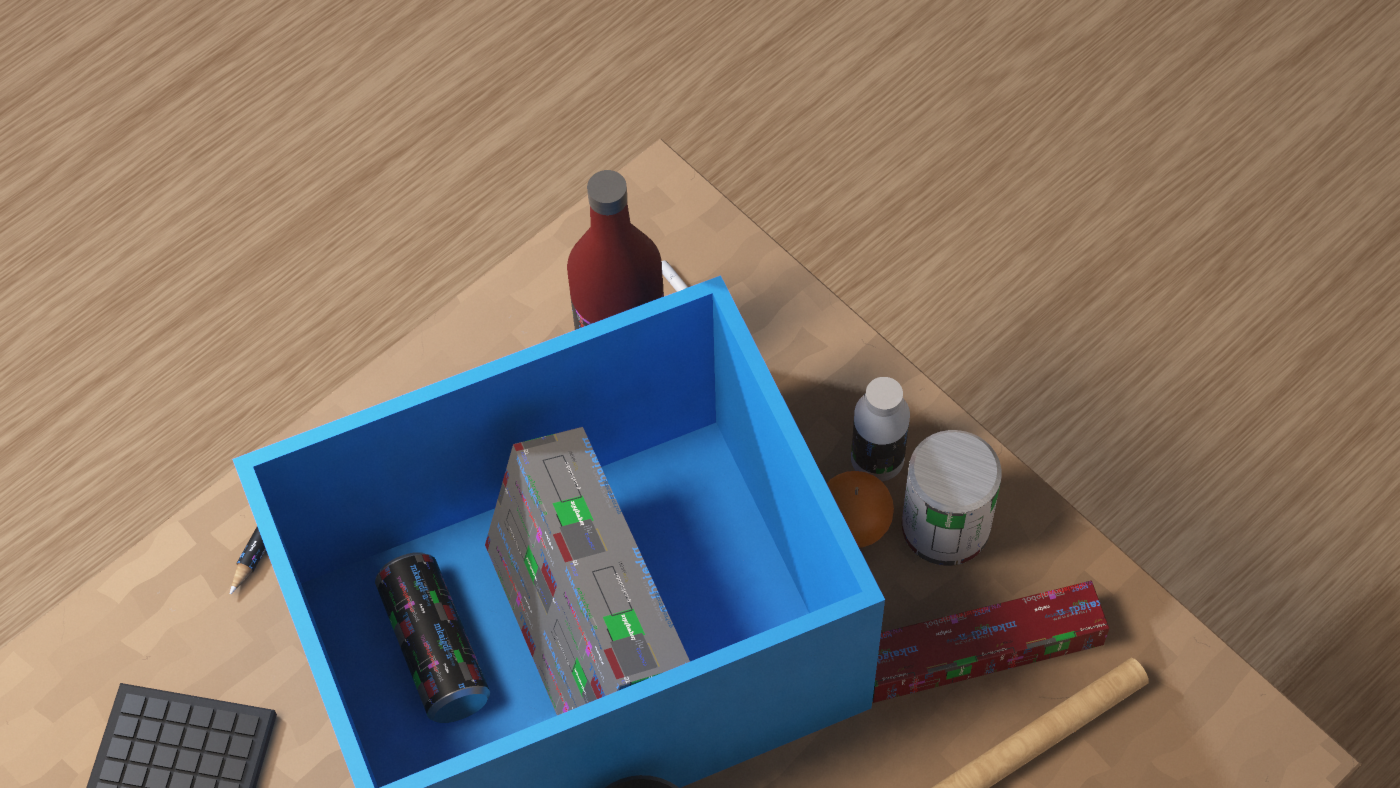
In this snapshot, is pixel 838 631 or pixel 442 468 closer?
pixel 838 631

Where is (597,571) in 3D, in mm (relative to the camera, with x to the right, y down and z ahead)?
(-78, 134, 1801)

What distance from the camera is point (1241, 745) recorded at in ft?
6.229

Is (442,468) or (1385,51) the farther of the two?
(1385,51)

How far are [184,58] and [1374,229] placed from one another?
1.674 m

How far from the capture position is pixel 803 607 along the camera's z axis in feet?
6.427

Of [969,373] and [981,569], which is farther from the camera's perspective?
[969,373]

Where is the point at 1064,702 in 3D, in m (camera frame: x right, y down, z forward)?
(0.290, 0.246, 1.897)

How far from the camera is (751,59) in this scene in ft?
11.057

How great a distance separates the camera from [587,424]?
6.394 feet

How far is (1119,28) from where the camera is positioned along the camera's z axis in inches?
133.23

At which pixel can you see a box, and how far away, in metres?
[576, 574], 1.796 metres

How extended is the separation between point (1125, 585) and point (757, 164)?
1.428 metres

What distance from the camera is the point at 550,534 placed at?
71.47 inches

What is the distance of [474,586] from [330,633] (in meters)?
0.124

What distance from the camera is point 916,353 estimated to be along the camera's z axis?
3.139 m

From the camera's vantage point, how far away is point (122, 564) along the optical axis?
6.536 feet

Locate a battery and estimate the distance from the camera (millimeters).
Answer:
(672,277), 2103 millimeters

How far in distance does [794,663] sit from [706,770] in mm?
169
